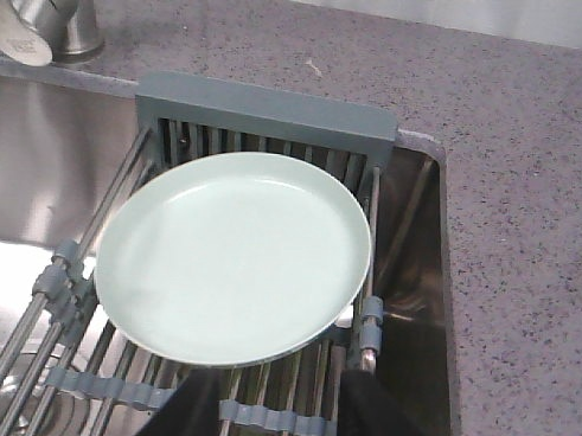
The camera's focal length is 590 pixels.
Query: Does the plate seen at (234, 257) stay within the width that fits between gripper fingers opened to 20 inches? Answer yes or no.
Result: Yes.
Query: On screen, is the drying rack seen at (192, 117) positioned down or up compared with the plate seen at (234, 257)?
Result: Up.
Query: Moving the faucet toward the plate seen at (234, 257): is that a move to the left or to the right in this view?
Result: Right.
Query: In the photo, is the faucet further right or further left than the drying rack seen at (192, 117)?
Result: Left.
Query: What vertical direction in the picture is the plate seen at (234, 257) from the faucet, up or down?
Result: Down.
